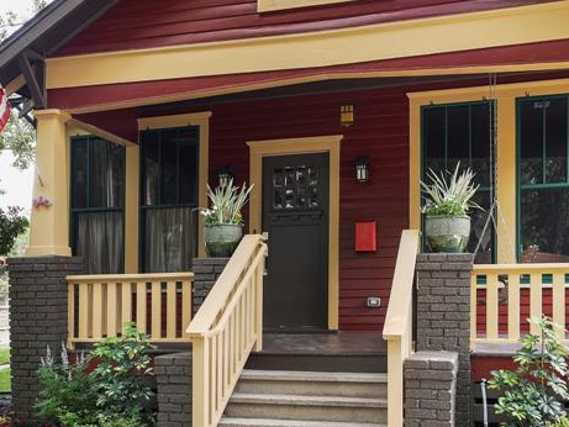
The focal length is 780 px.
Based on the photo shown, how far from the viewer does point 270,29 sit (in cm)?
740

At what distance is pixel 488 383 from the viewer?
619 centimetres

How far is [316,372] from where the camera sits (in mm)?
6696

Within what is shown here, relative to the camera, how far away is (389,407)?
5568mm

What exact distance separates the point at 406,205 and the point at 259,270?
2.35 meters

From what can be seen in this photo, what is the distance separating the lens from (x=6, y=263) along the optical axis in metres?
7.75

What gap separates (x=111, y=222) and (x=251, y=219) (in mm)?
1741

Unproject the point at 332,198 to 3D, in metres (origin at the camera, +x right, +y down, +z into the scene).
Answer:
(0.53, -0.18, 8.98)

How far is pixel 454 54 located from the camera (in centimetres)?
698

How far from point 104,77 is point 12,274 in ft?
7.07

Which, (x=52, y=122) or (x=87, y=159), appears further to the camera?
(x=87, y=159)

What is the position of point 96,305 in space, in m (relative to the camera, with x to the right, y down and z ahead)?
(-1.82, 0.89, 7.50)

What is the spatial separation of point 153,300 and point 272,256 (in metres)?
2.08

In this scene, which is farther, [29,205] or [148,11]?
[29,205]

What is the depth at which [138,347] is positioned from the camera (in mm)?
6746

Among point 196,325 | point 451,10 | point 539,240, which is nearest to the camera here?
point 196,325

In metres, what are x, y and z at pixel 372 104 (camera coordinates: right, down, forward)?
(0.97, -1.23, 8.94)

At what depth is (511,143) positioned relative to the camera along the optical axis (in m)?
8.37

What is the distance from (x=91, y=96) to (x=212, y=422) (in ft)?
11.7

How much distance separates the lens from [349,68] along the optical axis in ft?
23.6

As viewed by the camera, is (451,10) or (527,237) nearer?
(451,10)

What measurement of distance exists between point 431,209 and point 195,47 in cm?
275

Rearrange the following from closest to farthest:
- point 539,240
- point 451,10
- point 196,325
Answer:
1. point 196,325
2. point 451,10
3. point 539,240
